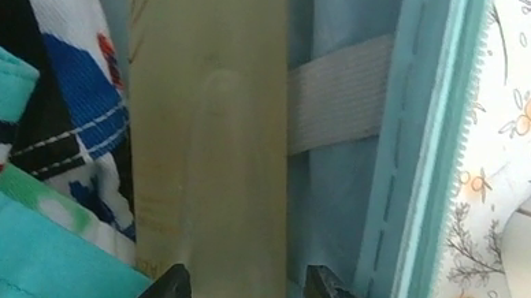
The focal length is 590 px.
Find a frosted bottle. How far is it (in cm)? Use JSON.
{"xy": [207, 73], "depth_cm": 14.6}
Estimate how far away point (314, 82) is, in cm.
15.5
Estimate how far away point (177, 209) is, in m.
0.15
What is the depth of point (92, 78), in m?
0.15
